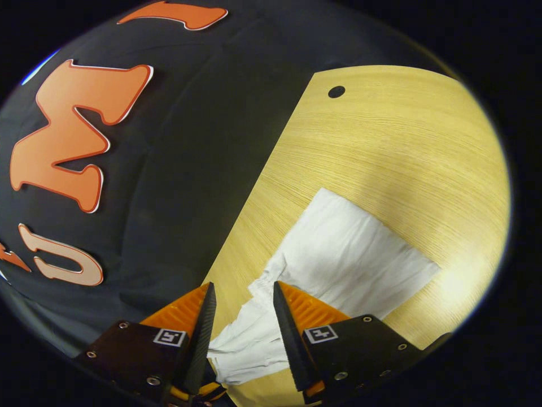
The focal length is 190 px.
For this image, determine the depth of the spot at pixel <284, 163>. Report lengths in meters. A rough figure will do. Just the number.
0.44

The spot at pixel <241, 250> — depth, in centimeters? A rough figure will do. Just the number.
47

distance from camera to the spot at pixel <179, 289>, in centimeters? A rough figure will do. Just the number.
55

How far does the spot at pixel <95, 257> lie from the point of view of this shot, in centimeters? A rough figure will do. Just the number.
29

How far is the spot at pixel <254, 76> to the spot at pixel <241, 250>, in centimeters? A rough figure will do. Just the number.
52

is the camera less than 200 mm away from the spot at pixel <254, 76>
No

